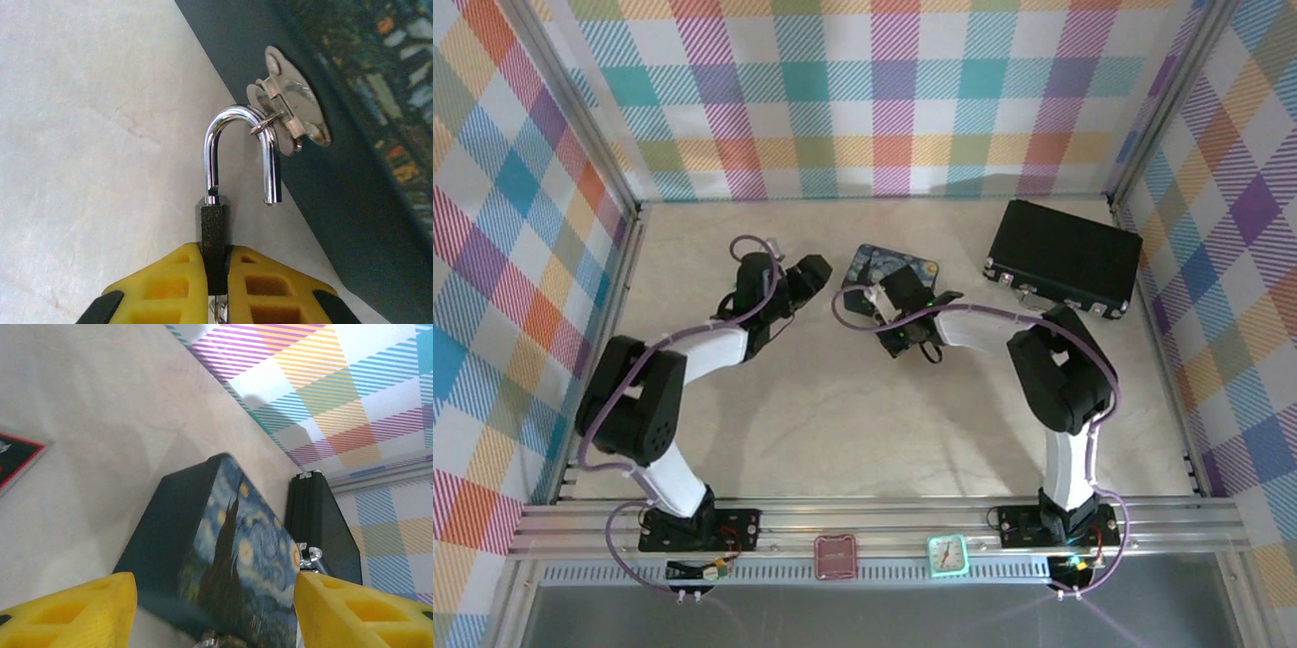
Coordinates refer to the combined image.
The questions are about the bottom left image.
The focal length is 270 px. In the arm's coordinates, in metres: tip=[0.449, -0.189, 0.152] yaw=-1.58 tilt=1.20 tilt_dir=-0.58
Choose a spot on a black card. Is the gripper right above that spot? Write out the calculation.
Black card: pixel (13, 459)
Spot straight below the gripper: (42, 599)
Gap right in the picture: about -0.041 m
Gap up in the picture: about 0.077 m
Picture right, in the arm's axes = (cos(yaw), sin(yaw)) = (cos(-1.58), sin(-1.58)) = (-0.009, -1.000)
Picture up, in the arm's axes = (-sin(yaw), cos(yaw)) = (1.000, -0.009)
Move = gap right * picture right + gap up * picture up = -0.041 * (-0.009, -1.000) + 0.077 * (1.000, -0.009) = (0.077, 0.040) m
Target = tip + move = (0.449, -0.189) + (0.077, 0.040) = (0.526, -0.149) m
Distance to move = sqrt(0.077^2 + 0.040^2) = 0.087 m
Lined up (within 0.02 m)? 0.087 >= 0.02, so no
